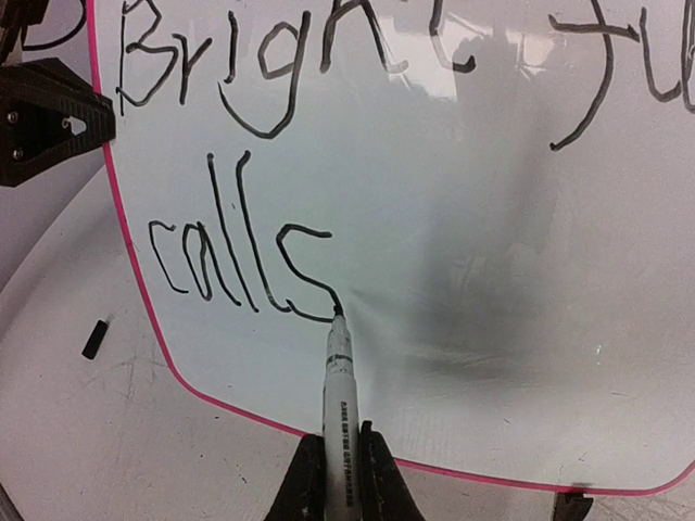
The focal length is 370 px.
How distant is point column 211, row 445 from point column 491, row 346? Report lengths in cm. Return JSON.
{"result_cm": 21.4}
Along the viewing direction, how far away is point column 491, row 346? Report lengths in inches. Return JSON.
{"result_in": 5.6}
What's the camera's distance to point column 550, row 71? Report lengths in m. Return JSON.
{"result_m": 0.091}
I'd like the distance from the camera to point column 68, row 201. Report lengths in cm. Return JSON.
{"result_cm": 52.9}
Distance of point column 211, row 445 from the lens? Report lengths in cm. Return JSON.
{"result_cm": 24.4}
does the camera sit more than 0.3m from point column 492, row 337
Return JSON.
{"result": false}
